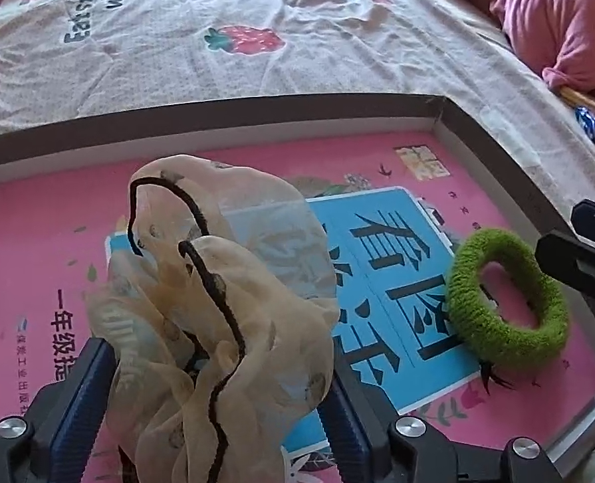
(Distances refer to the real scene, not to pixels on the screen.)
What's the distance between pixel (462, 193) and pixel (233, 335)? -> around 204 millimeters
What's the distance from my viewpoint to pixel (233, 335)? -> around 93 millimeters
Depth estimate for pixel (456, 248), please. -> around 216 millimeters
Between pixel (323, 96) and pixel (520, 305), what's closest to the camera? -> pixel (520, 305)
